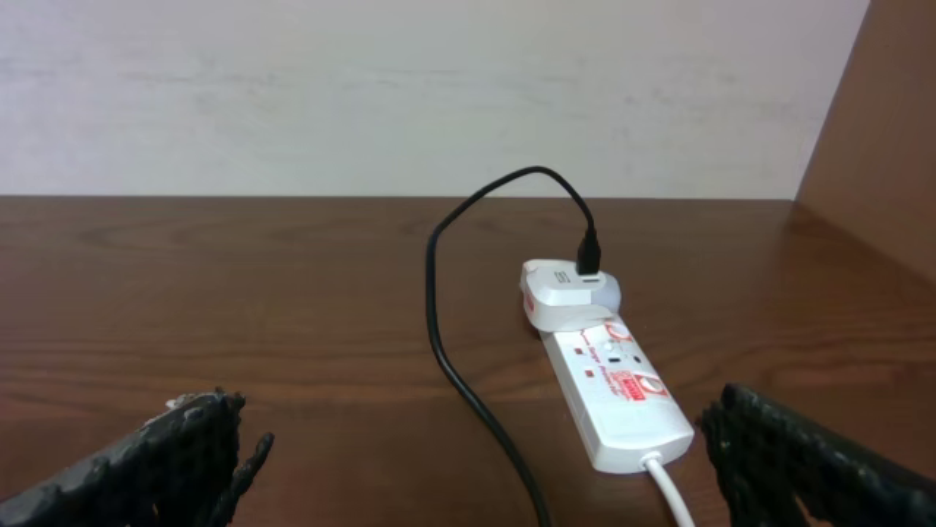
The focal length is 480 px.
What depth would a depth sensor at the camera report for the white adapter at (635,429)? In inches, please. roughly 11.0 inches
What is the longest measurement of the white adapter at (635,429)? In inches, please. roughly 6.0 inches
